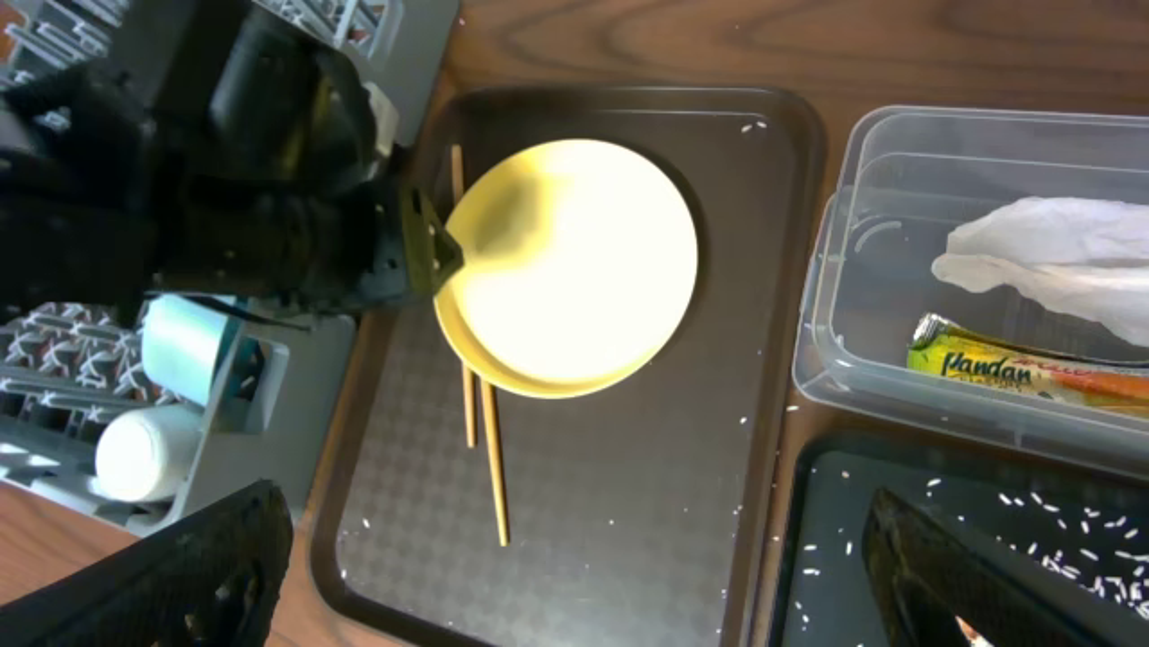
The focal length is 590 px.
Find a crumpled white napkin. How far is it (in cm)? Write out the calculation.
Location: (1051, 261)
Endpoints: (1040, 305), (1074, 199)
Apparent size = sqrt((1074 - 1040)^2 + (305 - 199)^2) = 111 px
Physical size ≈ 5.6 cm
Depth = focal length * physical size / apparent size = 590 * 5.6 / 111 = 29.8 cm
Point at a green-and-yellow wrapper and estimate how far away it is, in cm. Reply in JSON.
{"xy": [1026, 367], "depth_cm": 30.7}
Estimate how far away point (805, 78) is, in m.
0.403
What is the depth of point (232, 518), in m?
0.085
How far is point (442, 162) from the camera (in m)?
0.475
